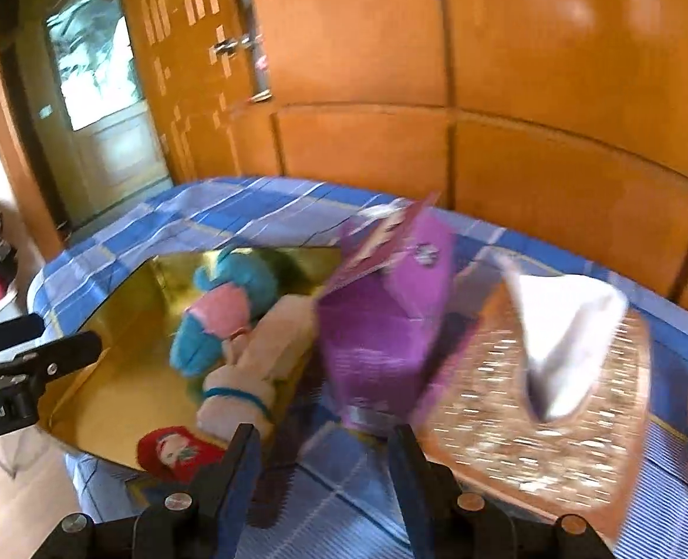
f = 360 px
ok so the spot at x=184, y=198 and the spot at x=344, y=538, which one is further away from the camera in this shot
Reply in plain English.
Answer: The spot at x=184, y=198 is farther.
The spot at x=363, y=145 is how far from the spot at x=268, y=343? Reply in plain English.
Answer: About 0.439 m.
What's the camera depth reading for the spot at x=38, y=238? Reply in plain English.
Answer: 1.258 m.
